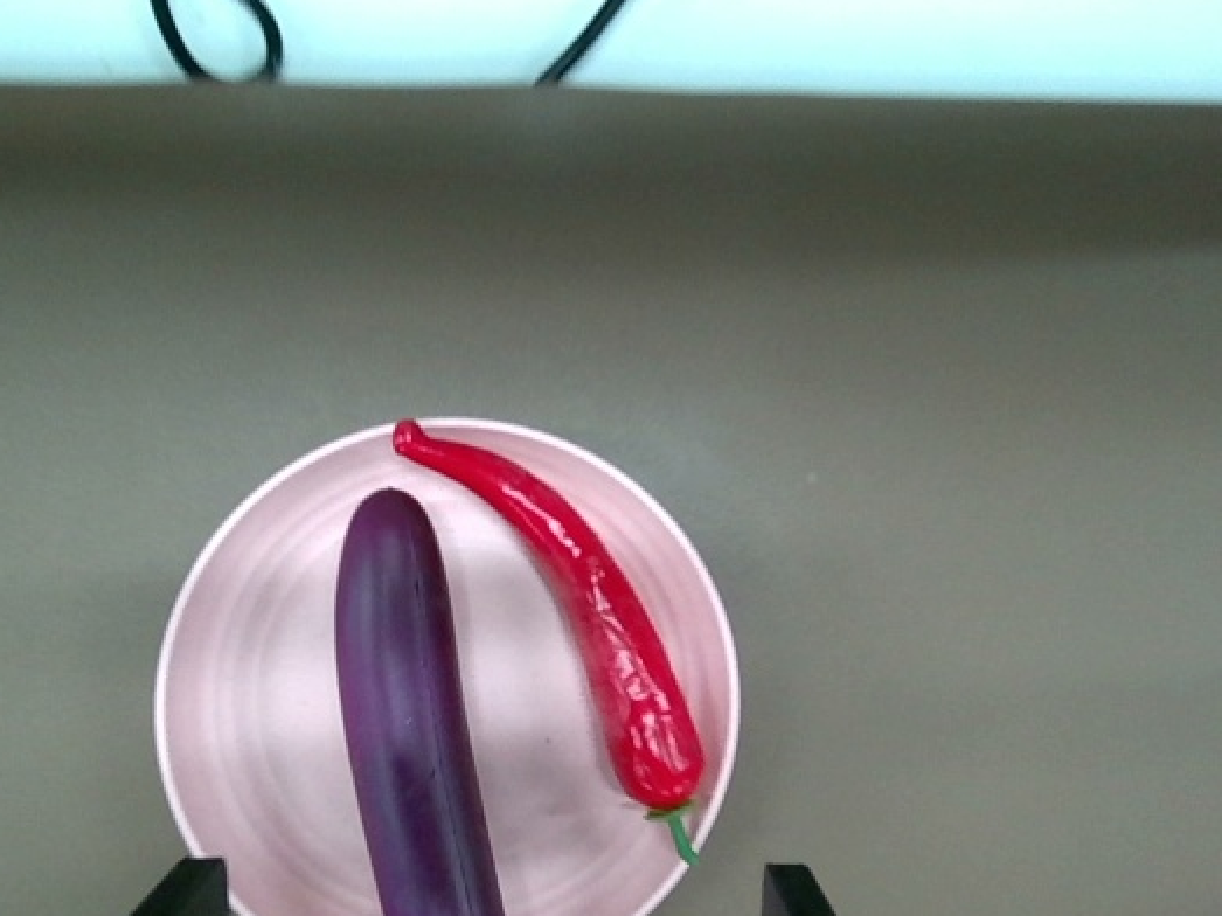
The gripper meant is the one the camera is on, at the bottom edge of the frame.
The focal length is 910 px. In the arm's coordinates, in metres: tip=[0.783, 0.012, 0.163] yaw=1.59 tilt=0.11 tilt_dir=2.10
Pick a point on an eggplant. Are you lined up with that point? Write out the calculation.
Eggplant: at (414, 741)
Going straight down, the gripper lands at: (486, 693)
Offset right in the picture: about -0.023 m
Offset up in the picture: about -0.004 m
Picture right, in the arm's axes = (cos(yaw), sin(yaw)) = (cos(1.59), sin(1.59)) = (-0.019, 1.000)
Picture up, in the arm's axes = (-sin(yaw), cos(yaw)) = (-1.000, -0.019)
Move = offset right * picture right + offset up * picture up = -0.023 * (-0.019, 1.000) + (-0.004) * (-1.000, -0.019) = (0.004, -0.023) m
Target = tip + move = (0.783, 0.012) + (0.004, -0.023) = (0.787, -0.011) m
Distance to move = sqrt(0.004^2 + (-0.023)^2) = 0.023 m
Lined up (within 0.02 m)? 0.023 >= 0.02, so no
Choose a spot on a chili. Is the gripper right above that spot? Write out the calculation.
Chili: at (585, 611)
Going straight down, the gripper lands at: (486, 693)
Offset right in the picture: about 0.036 m
Offset up in the picture: about 0.030 m
Picture right, in the arm's axes = (cos(yaw), sin(yaw)) = (cos(1.59), sin(1.59)) = (-0.019, 1.000)
Picture up, in the arm's axes = (-sin(yaw), cos(yaw)) = (-1.000, -0.019)
Move = offset right * picture right + offset up * picture up = 0.036 * (-0.019, 1.000) + 0.030 * (-1.000, -0.019) = (-0.031, 0.035) m
Target = tip + move = (0.783, 0.012) + (-0.031, 0.035) = (0.752, 0.047) m
Distance to move = sqrt((-0.031)^2 + 0.035^2) = 0.047 m
Lined up (within 0.02 m)? 0.047 >= 0.02, so no
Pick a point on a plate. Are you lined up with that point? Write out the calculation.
Plate: at (258, 671)
Going straight down, the gripper lands at: (486, 693)
Offset right in the picture: about -0.081 m
Offset up in the picture: about 0.012 m
Picture right, in the arm's axes = (cos(yaw), sin(yaw)) = (cos(1.59), sin(1.59)) = (-0.019, 1.000)
Picture up, in the arm's axes = (-sin(yaw), cos(yaw)) = (-1.000, -0.019)
Move = offset right * picture right + offset up * picture up = -0.081 * (-0.019, 1.000) + 0.012 * (-1.000, -0.019) = (-0.010, -0.081) m
Target = tip + move = (0.783, 0.012) + (-0.010, -0.081) = (0.773, -0.069) m
Distance to move = sqrt((-0.010)^2 + (-0.081)^2) = 0.082 m
Lined up (within 0.02 m)? 0.082 >= 0.02, so no
